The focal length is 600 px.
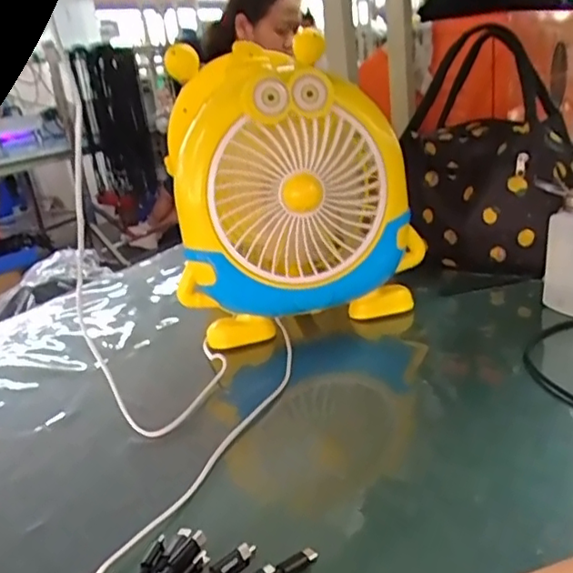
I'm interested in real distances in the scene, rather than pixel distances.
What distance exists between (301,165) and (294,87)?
0.250 ft

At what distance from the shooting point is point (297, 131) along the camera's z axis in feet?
1.961

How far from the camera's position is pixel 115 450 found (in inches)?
19.04

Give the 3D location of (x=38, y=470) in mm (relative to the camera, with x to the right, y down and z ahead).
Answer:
(-200, 148, 480)

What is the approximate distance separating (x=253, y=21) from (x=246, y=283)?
1.106m

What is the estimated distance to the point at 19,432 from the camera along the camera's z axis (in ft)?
1.759

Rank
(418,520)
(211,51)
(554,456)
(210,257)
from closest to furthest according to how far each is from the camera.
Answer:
1. (418,520)
2. (554,456)
3. (210,257)
4. (211,51)

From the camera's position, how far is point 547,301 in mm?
636

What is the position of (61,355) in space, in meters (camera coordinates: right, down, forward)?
(-0.247, 0.075, 0.655)

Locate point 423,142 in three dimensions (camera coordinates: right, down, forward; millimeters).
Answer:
(177, -187, 772)

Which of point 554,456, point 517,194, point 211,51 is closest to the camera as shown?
point 554,456

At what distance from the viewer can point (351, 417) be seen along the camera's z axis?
685 millimetres

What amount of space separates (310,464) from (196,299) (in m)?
0.225

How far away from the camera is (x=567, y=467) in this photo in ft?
1.350

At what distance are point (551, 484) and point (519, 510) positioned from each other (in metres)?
0.035

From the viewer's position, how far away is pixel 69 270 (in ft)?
4.362

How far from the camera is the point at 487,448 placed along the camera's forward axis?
0.436m

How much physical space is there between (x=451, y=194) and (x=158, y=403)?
0.449 metres

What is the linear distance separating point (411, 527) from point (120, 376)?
0.349 metres

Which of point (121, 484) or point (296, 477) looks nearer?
point (121, 484)

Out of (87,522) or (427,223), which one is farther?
(427,223)

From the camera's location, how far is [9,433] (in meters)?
0.536

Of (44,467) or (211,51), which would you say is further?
(211,51)
